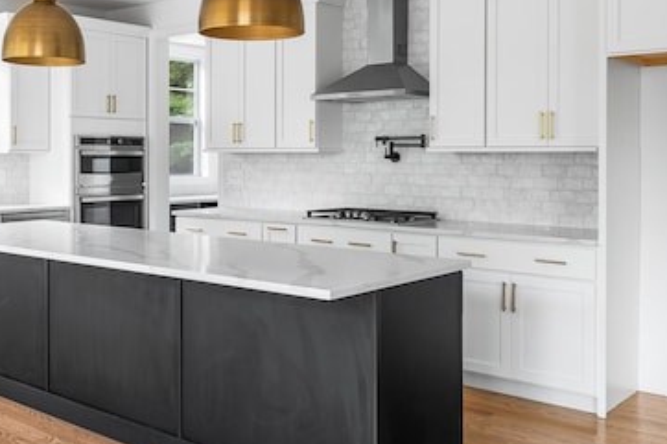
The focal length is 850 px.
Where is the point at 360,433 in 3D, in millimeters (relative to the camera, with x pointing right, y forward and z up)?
(88, 3014, -729)

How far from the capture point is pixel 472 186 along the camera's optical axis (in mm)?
5400

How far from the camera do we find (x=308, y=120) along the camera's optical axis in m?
5.81

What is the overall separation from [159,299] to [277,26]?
4.33 feet

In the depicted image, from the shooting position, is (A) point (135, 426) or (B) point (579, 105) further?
(B) point (579, 105)

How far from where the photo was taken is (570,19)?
4.58 metres

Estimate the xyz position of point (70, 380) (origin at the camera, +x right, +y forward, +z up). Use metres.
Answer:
(-1.26, 4.06, -0.76)

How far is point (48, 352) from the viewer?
13.7 feet

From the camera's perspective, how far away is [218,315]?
339cm

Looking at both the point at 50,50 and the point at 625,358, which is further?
the point at 625,358

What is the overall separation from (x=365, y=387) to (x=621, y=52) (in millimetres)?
2215

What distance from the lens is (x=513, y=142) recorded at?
487 centimetres

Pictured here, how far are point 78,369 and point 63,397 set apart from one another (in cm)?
20

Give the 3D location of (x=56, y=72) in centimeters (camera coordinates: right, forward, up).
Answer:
(-225, 666, 120)

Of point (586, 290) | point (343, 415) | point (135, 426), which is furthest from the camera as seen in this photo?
point (586, 290)

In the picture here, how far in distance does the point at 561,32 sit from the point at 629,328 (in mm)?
1619

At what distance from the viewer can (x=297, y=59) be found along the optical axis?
582 centimetres

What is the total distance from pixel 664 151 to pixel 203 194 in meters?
5.17

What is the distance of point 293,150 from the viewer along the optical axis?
591 cm

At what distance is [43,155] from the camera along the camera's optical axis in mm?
6831

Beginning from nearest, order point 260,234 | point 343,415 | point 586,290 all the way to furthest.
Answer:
point 343,415, point 586,290, point 260,234

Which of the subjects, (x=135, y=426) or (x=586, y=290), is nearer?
(x=135, y=426)

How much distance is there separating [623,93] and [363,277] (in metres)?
2.24
